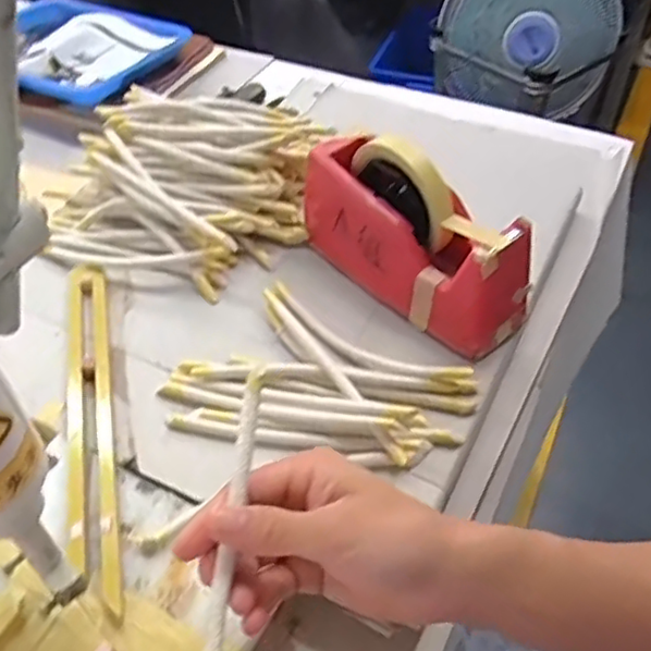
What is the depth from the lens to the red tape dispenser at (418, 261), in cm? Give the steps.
Edges: (306, 167), (526, 312)
Actual size across the line of sight ≈ 20.8 cm
Size in the image = √((526 - 306)² + (312 - 167)²) = 263 px
Focal length ≈ 690 px
Distance = focal length · actual size / size in the image = 690 · 20.8 / 263 = 54.6 cm
